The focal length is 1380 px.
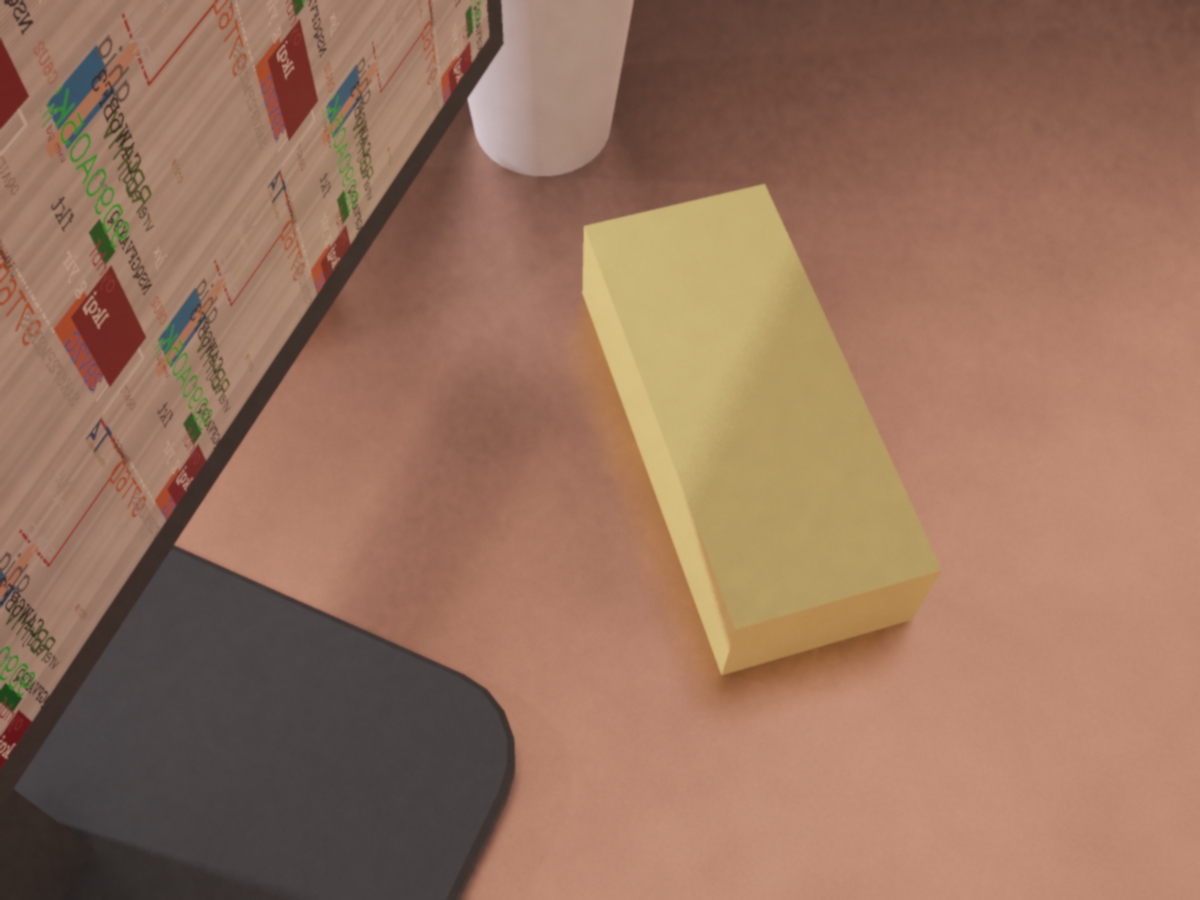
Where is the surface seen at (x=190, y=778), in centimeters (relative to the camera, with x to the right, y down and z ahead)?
(-10.9, 8.7, 36.7)

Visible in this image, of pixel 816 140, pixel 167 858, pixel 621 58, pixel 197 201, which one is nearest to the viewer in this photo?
pixel 197 201

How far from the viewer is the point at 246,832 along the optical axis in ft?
1.182

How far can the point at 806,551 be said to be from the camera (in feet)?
1.225

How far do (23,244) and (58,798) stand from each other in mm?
197

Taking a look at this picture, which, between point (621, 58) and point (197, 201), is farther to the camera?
point (621, 58)

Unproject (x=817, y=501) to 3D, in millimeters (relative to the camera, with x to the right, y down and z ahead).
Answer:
(60, 14, 381)

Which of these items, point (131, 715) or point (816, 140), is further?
point (816, 140)

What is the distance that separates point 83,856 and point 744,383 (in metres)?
0.218

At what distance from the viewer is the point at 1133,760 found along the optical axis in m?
0.385

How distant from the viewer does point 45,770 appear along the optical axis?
14.44 inches

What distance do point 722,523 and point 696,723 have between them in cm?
5.8

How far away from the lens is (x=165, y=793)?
0.365 meters

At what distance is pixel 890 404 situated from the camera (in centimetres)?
43.8

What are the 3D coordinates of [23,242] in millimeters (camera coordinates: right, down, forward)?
(-91, -33, 219)

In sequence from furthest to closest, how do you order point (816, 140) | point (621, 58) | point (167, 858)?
1. point (816, 140)
2. point (621, 58)
3. point (167, 858)

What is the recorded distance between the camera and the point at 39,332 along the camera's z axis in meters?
0.232

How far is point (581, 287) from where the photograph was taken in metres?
0.457

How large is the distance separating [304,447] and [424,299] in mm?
65

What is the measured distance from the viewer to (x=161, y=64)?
23.6 centimetres

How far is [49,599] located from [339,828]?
0.122 metres

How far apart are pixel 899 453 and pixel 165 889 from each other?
24.5 centimetres
